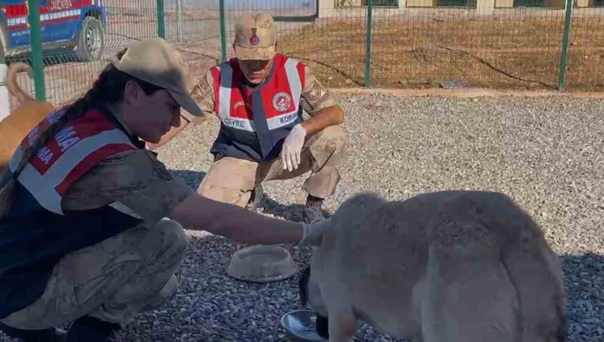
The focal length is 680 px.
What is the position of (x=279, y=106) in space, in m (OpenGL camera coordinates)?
(-0.18, 0.51, -5.35)

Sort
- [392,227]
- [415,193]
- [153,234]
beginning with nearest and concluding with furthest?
[392,227], [153,234], [415,193]

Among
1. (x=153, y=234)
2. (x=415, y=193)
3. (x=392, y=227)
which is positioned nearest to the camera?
(x=392, y=227)

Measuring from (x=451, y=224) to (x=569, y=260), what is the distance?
2.75 meters

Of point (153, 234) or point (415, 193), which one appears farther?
point (415, 193)

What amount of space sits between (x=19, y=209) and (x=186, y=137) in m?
6.27

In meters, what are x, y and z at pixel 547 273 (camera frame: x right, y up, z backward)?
(0.84, -0.35, -2.33)

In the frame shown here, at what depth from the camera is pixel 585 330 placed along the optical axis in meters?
3.85

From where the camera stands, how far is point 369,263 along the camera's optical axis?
2.78 metres

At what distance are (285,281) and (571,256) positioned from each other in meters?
2.10

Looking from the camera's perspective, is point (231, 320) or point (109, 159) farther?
point (231, 320)

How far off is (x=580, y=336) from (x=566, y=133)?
6090 millimetres

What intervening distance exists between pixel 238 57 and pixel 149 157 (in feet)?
8.07

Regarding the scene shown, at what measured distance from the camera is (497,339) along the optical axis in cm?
231

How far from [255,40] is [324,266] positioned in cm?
250

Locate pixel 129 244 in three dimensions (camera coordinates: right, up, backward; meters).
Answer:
(-0.83, -0.36, -3.23)

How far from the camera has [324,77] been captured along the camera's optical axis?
1346cm

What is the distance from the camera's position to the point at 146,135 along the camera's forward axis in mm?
3012

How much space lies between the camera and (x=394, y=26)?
1620 centimetres

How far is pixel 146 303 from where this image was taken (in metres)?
3.44

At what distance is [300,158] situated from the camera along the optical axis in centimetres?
547

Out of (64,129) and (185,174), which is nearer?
(64,129)

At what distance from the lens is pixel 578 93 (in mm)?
12395
